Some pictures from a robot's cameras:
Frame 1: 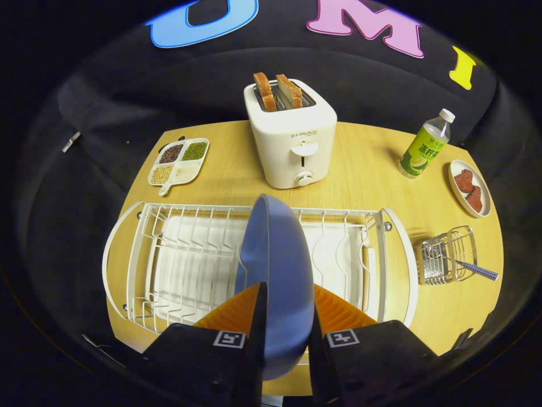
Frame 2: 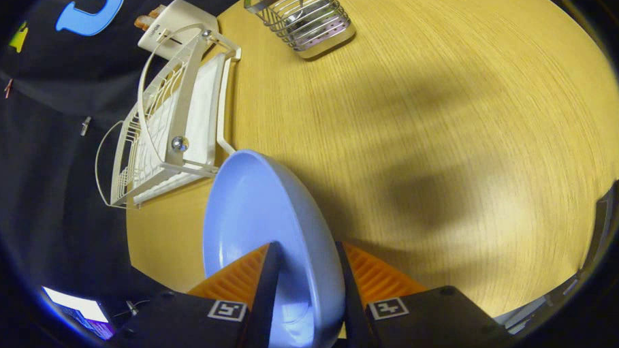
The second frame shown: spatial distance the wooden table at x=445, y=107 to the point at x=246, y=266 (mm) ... 189
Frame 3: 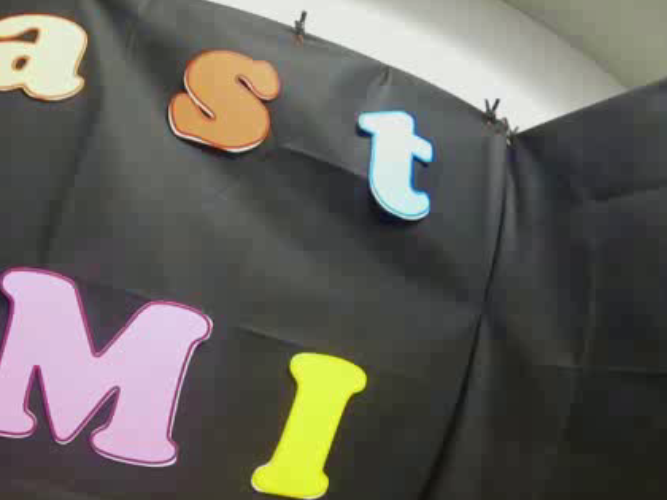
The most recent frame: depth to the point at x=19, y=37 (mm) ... 803
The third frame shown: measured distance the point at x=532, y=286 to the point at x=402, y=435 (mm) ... 457
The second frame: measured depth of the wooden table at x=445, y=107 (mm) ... 147
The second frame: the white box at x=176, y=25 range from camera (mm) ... 286
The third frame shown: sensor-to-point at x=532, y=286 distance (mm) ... 1090
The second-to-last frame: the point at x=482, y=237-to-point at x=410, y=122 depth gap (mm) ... 44
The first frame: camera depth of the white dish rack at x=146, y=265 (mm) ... 284
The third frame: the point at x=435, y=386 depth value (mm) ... 1012
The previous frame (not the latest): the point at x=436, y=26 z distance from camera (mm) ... 151
